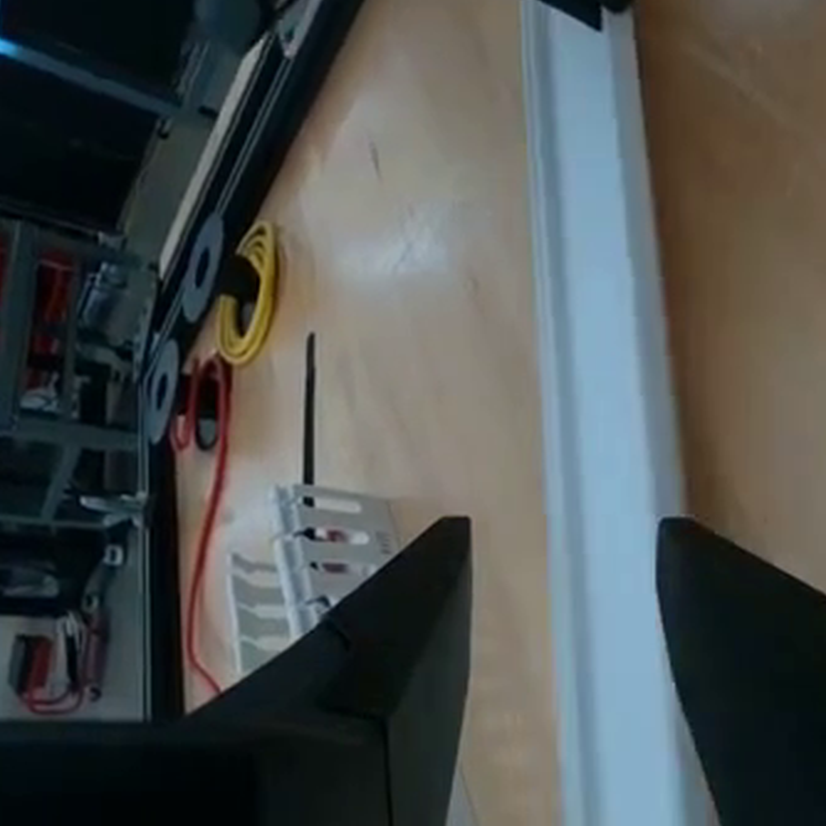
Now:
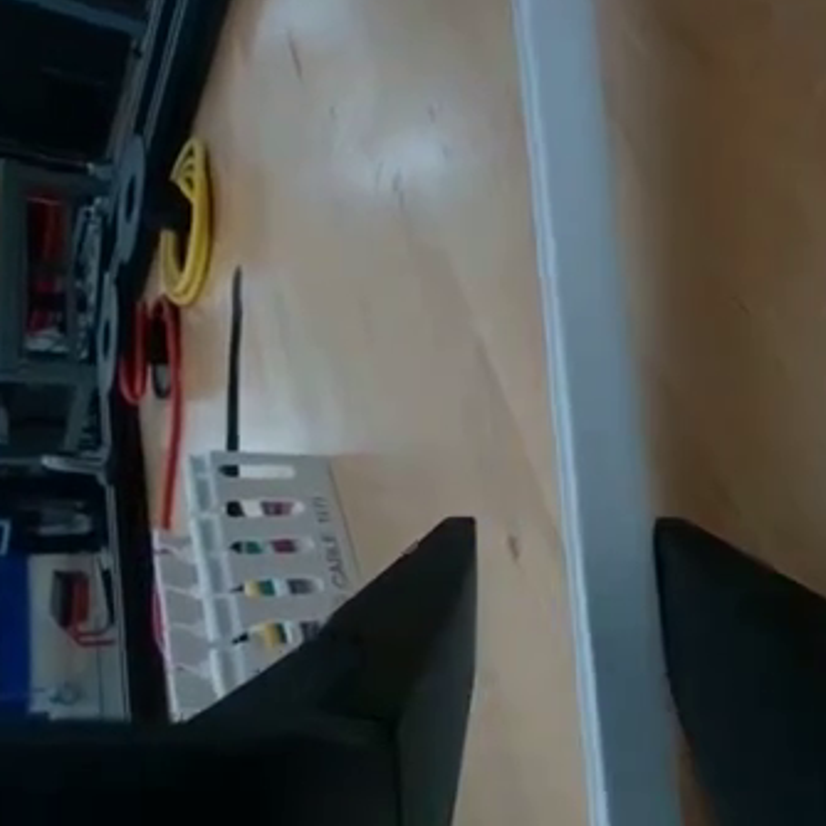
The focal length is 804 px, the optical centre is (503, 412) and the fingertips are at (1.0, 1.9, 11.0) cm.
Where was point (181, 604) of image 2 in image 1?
[250, 620]
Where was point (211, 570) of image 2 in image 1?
[293, 583]
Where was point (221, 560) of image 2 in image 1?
[302, 575]
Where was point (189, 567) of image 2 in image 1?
[257, 587]
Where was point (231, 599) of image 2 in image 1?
[310, 609]
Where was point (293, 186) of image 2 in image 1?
[365, 269]
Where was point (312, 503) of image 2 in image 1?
[376, 536]
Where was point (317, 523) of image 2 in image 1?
[380, 553]
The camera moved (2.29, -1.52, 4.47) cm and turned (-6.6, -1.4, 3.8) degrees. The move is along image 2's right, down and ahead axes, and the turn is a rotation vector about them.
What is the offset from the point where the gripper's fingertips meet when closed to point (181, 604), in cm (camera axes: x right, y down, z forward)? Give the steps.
Same point in image 1: (250, 620)
Lens distortion: small
Without the rotation = (250, 620) rotated by (6.6, 1.4, -3.8) degrees = (288, 538)
Parallax in x = 288 - 181 = 107 px
Pixels from centre = 288 - 503 = -215 px
Depth = (focal length * move right - pixels from centre * move ahead) / parallax = (804 * 2.29 - (-215) * 4.47) / 107 = (1841.16 - (-961.05)) / 107 = 2802.21 / 107 = 26.2 cm
Right of the camera = (x - centre x) * depth / focal length = (181 - 503) * 26.2 / 804 = -10.5 cm
Down from the camera = (y - centre y) * depth / focal length = (604 - 412) * 26.2 / 804 = 6.3 cm
Offset = (right, down, depth) - fingertips = (-10.5, 6.3, 26.2) - (1.0, 1.9, 11.0) = (-11.5, 4.4, 15.2) cm
Would closing now pinch that exact spot? no
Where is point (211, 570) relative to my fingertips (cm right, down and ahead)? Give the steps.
Same point in image 1: (293, 583)
Lens distortion: small
Without the rotation = (293, 583) rotated by (6.6, 1.4, -3.8) degrees = (326, 500)
Parallax in x = 326 - 211 = 115 px
Pixels from centre = 326 - 503 = -177 px
Depth = (focal length * move right - pixels from centre * move ahead) / parallax = (804 * 2.29 - (-177) * 4.47) / 115 = (1841.16 - (-791.19)) / 115 = 2632.35 / 115 = 22.9 cm
Right of the camera = (x - centre x) * depth / focal length = (211 - 503) * 22.9 / 804 = -8.3 cm
Down from the camera = (y - centre y) * depth / focal length = (570 - 412) * 22.9 / 804 = 4.5 cm
Offset = (right, down, depth) - fingertips = (-8.3, 4.5, 22.9) - (1.0, 1.9, 11.0) = (-9.3, 2.6, 11.9) cm
Would closing now pinch that exact spot? no
